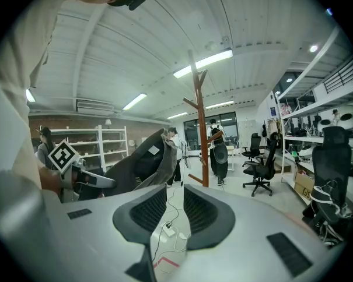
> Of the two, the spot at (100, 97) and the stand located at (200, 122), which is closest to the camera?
the stand located at (200, 122)
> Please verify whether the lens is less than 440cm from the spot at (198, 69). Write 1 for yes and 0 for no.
1
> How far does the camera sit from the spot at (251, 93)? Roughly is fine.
about 293cm
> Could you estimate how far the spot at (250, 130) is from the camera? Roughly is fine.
about 370cm
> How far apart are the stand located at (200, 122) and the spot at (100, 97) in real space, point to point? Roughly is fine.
about 346cm
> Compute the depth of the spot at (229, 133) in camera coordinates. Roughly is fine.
about 471cm
